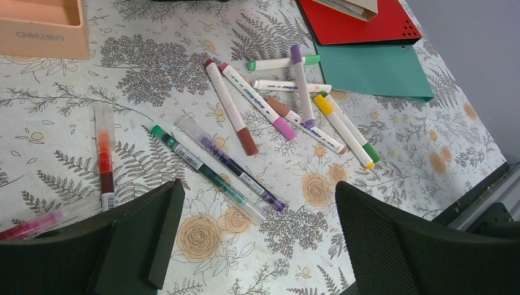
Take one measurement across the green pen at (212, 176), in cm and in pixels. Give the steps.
True span ≈ 14.1 cm
Endpoints: (154, 126), (263, 221)
Span in pixels = √((263 − 154)² + (221 − 126)²) = 145 px
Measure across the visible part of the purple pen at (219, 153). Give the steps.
True span ≈ 14.0 cm
Endpoints: (181, 119), (282, 210)
Span in pixels = √((282 − 181)² + (210 − 119)²) = 136 px
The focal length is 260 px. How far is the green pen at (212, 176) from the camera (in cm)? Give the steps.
Distance = focal length × true span / span in pixels = 260 × 14.1 / 145 = 25.3 cm
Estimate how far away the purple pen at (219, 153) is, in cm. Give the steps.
Distance = focal length × true span / span in pixels = 260 × 14.0 / 136 = 26.8 cm
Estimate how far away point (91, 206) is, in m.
0.208
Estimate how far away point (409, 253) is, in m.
0.073
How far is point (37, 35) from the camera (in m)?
0.218
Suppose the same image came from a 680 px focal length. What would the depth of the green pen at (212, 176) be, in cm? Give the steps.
Distance = focal length × true span / span in pixels = 680 × 14.1 / 145 = 66.1 cm
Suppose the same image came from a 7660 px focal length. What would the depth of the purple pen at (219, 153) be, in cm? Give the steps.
Distance = focal length × true span / span in pixels = 7660 × 14.0 / 136 = 788.5 cm
